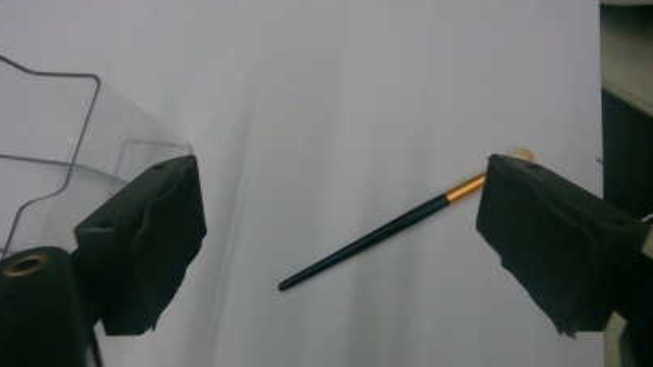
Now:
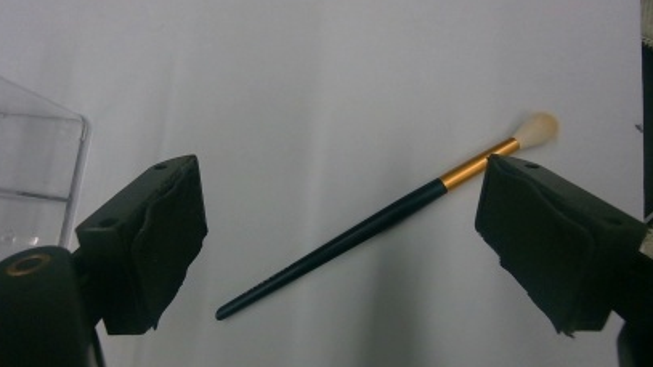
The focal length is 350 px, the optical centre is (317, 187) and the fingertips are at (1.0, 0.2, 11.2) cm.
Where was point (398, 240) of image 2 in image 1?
[411, 239]
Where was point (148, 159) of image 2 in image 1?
[231, 179]
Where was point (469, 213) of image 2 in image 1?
[470, 218]
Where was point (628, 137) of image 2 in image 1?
[590, 167]
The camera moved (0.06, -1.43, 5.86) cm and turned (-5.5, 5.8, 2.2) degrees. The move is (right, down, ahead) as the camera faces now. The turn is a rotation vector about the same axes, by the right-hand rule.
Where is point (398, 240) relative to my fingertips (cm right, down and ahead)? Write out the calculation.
Same point in image 1: (411, 239)
Lens distortion: small
With the camera's turn undone = (411, 239) rotated by (5.5, -5.8, -2.2) degrees = (374, 201)
Parallax in y = 201 − 240 = -39 px
Pixels from centre = 201 − 187 = 14 px
Depth = (focal length × move down − pixels from centre × move ahead) / parallax = (350 × (-1.43) − 14 × 5.86) / (-39) = (-500.5 − 82.04) / (-39) = -582.54 / (-39) = 14.9 cm
Right of the camera = (x − centre x) × depth / focal length = (398 − 317) × 14.9 / 350 = 3.4 cm
Down from the camera = (y − centre y) × depth / focal length = (240 − 187) × 14.9 / 350 = 2.3 cm
From the fingertips = (right, down, depth) − fingertips = (3.4, 2.3, 14.9) − (1.0, 0.2, 11.2) = (2.4, 2.1, 3.7) cm
Would the fingertips close on that exact spot? no
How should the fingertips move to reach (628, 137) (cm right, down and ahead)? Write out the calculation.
Same point in image 1: (590, 167)
Lens distortion: small
With the camera's turn undone = (590, 167) rotated by (5.5, -5.8, -2.2) degrees = (538, 126)
Parallax in x = 538 − 628 = -90 px
Pixels from centre = 538 − 317 = 221 px
Depth = (focal length × move right − pixels from centre × move ahead) / parallax = (350 × 0.06 − 221 × 5.86) / (-90) = (21 − 1295.06) / (-90) = -1274.06 / (-90) = 14.2 cm
Right of the camera ≈ 12.8 cm
Down from the camera ≈ -2.1 cm
From the fingertips = (right, down, depth) − fingertips = (12.8, -2.1, 14.2) − (1.0, 0.2, 11.2) = (11.8, -2.3, 3.0) cm
Would the fingertips close on that exact spot? no
